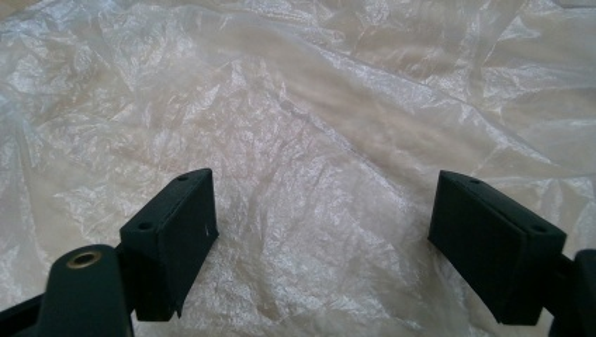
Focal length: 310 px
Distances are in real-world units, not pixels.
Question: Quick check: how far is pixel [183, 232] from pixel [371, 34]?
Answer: From pixel [183, 232] to pixel [371, 34] it is 14.6 centimetres.

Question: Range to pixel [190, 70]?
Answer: Measured from the camera, pixel [190, 70] is 15.6 centimetres away.

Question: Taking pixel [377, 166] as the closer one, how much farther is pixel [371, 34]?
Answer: Subtracting the depth of pixel [377, 166] from that of pixel [371, 34] gives 3.1 centimetres.

